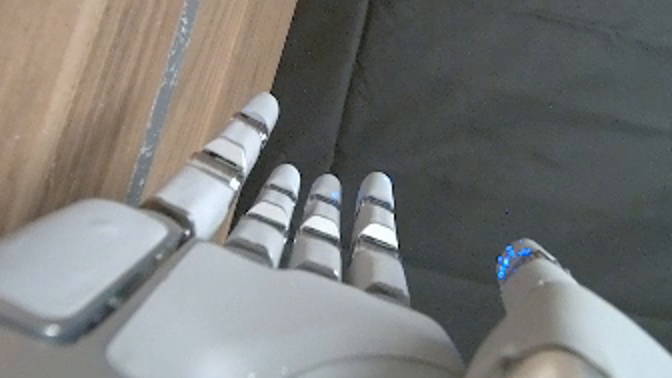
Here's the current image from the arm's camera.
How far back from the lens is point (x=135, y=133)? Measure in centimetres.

Looks like 22.6 centimetres.

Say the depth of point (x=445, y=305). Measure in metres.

I'd estimate 0.515 metres.

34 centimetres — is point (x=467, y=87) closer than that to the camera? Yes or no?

No.

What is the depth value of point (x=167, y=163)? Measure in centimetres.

27.7 centimetres, roughly.

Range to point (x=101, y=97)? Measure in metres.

About 0.188 metres from the camera.

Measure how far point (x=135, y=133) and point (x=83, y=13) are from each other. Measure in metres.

Close to 0.074 metres.

